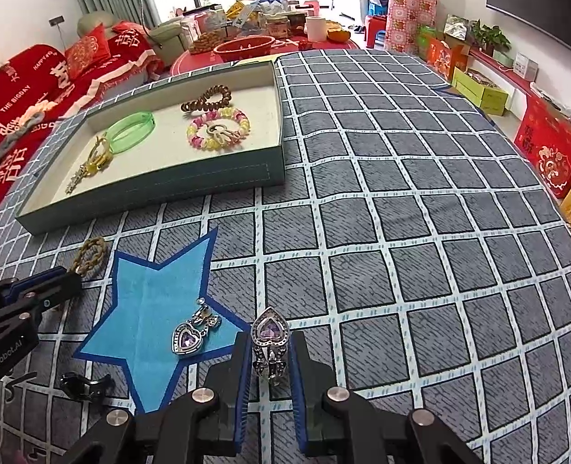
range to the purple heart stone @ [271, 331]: 4.8 inches.
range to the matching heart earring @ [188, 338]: 5.6 inches.
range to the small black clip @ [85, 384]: 4.5 inches.
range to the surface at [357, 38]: 95.3 inches.
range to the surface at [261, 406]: 4.7 inches.
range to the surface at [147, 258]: 7.3 inches.
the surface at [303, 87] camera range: 12.8 inches.
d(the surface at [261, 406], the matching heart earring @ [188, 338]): 2.2 inches.
